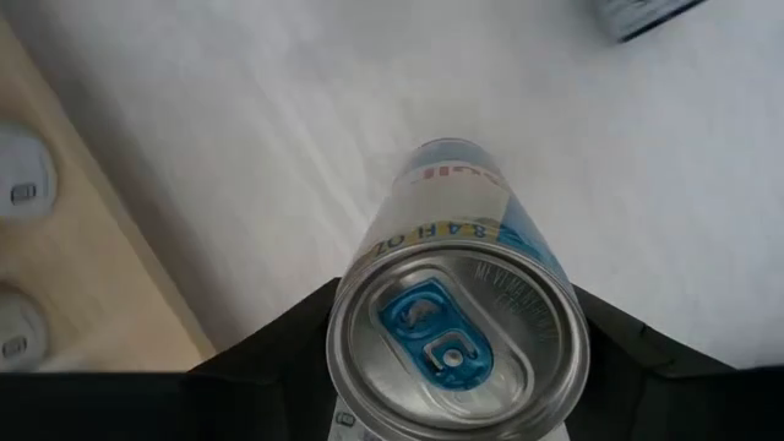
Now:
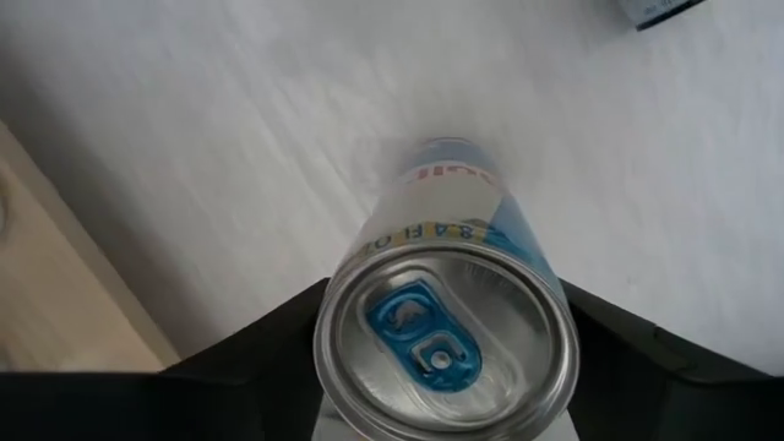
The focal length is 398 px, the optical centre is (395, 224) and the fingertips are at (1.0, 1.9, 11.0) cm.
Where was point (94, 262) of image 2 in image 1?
[133, 238]
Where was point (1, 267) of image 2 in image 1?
[48, 235]
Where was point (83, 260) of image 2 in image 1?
[124, 235]
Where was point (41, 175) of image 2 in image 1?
[91, 157]
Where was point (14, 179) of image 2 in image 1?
[69, 159]
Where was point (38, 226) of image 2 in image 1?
[86, 202]
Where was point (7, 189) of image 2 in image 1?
[63, 167]
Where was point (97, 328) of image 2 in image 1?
[132, 302]
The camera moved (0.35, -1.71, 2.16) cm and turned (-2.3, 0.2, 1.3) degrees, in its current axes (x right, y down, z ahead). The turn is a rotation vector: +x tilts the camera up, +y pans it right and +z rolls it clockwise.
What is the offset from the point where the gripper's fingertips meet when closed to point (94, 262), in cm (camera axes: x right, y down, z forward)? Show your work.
Same point in image 1: (133, 238)
Lens distortion: small
With the camera's turn undone = (133, 238) rotated by (2.3, -0.2, -1.3) degrees = (131, 228)
Shift in x = 131 - 94 = 37 px
Pixels from centre = 131 - 395 = -264 px
Depth = (focal length · move right - pixels from centre · move ahead) / shift = (398 · 0.35 - (-264) · 2.16) / 37 = (139.3 - (-570.24)) / 37 = 709.54 / 37 = 19.2 cm
Right of the camera ≈ -14.7 cm
Down from the camera ≈ 1.9 cm
Offset = (right, down, depth) - fingertips = (-14.7, 1.9, 19.2) - (1.0, 1.9, 11.0) = (-15.7, 0.0, 8.2) cm
Between the fingers? no
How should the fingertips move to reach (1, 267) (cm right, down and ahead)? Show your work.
Same point in image 1: (48, 235)
Lens distortion: small
With the camera's turn undone = (48, 235) rotated by (2.3, -0.2, -1.3) degrees = (46, 227)
Shift in x = 46 - 1 = 45 px
Pixels from centre = 46 - 395 = -349 px
Depth = (focal length · move right - pixels from centre · move ahead) / shift = (398 · 0.35 - (-349) · 2.16) / 45 = (139.3 - (-753.84)) / 45 = 893.14 / 45 = 19.8 cm
Right of the camera ≈ -19.9 cm
Down from the camera ≈ 2.2 cm
Offset = (right, down, depth) - fingertips = (-19.9, 2.2, 19.8) - (1.0, 1.9, 11.0) = (-20.9, 0.3, 8.8) cm
Between the fingers? no
